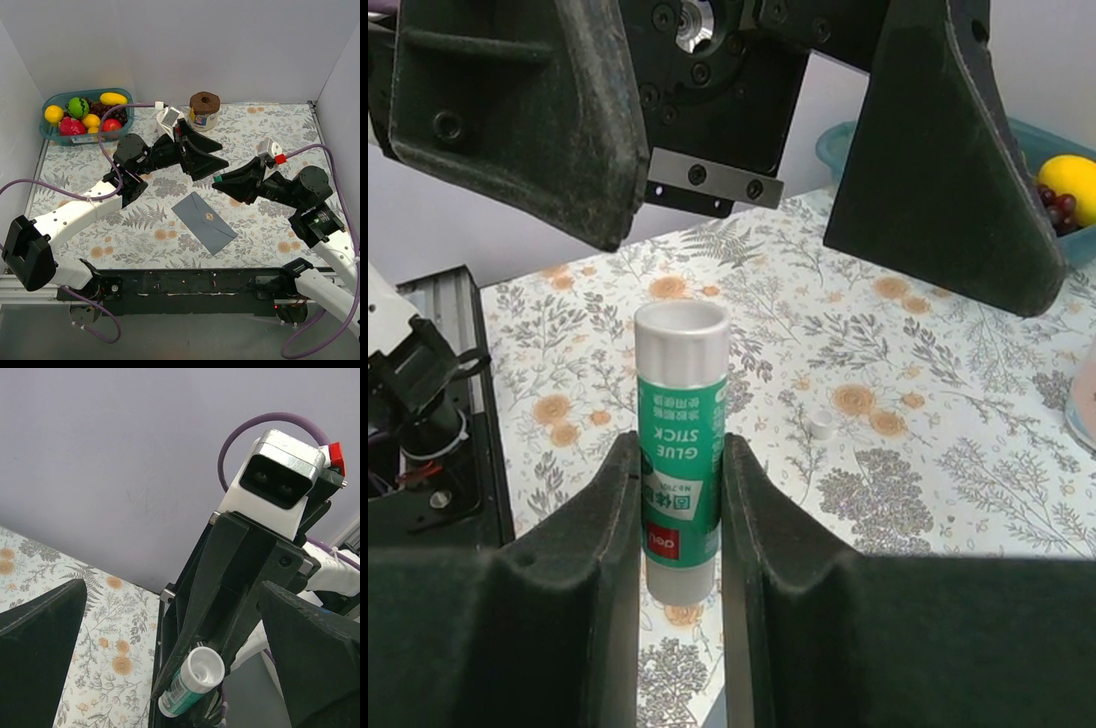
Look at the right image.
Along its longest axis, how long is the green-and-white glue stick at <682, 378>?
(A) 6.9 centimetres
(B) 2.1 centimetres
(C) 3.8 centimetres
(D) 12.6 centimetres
A

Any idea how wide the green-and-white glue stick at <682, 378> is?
1.7 centimetres

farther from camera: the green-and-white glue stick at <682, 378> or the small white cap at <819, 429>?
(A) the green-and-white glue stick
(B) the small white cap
B

